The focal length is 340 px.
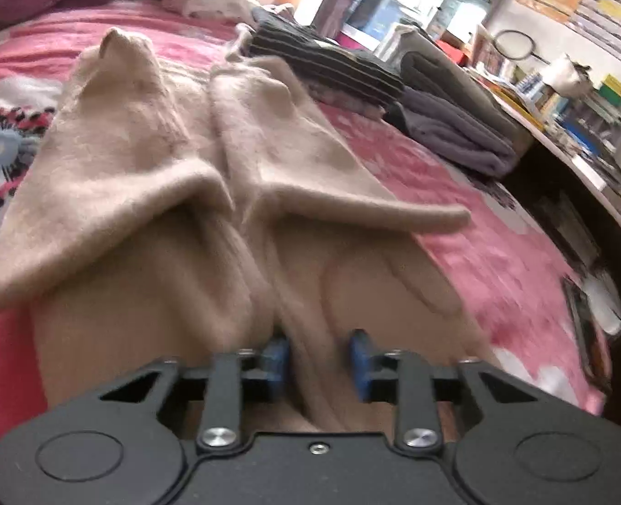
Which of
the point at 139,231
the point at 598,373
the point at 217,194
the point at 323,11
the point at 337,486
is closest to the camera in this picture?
the point at 337,486

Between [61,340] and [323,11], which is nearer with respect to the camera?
[61,340]

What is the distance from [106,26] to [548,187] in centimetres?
137.4

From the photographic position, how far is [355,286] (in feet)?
0.58

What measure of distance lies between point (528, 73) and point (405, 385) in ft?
5.64

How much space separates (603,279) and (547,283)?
2.751ft

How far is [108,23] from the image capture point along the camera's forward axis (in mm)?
389

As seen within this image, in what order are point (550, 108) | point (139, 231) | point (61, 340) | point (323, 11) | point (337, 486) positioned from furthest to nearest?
point (323, 11)
point (550, 108)
point (139, 231)
point (61, 340)
point (337, 486)

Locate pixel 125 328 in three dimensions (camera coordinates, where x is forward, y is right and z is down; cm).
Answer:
(11.2, -7.0, 2.8)

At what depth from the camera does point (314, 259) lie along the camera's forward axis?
0.575 feet

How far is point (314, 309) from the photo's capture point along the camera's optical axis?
0.16 m

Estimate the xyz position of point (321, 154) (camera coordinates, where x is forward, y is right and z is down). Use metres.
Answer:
(0.234, 0.008, -0.069)

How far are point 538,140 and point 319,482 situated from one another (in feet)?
3.61

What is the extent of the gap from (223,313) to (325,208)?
0.276 ft

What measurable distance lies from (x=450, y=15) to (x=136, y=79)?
187.9 centimetres

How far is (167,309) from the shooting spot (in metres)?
0.12

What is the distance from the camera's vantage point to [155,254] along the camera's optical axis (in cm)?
13.3

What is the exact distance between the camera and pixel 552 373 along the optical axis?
24.6 centimetres

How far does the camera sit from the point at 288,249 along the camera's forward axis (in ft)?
0.56

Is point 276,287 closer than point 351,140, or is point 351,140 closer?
point 276,287

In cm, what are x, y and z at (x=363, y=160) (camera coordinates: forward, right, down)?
(33.5, 5.3, -9.3)

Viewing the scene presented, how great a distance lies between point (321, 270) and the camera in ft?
0.57
